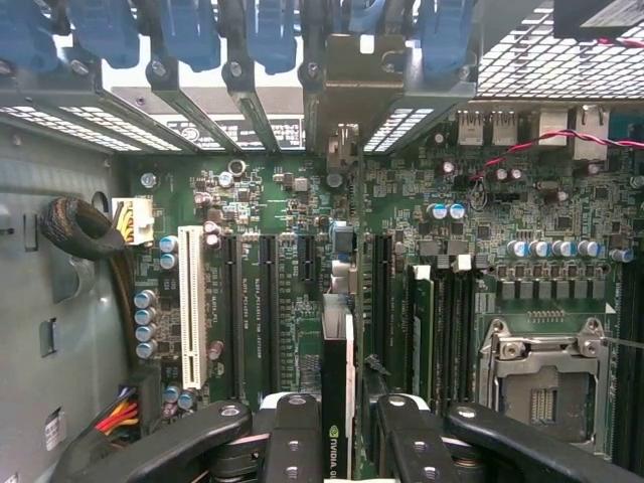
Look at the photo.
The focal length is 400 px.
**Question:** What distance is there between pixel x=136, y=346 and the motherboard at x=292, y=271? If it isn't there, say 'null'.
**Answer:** around 9.4 cm

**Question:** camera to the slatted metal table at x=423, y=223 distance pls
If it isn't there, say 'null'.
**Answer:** null

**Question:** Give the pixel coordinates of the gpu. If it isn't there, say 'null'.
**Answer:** x=338, y=381

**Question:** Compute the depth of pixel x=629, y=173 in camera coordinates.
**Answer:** around 22.0 cm

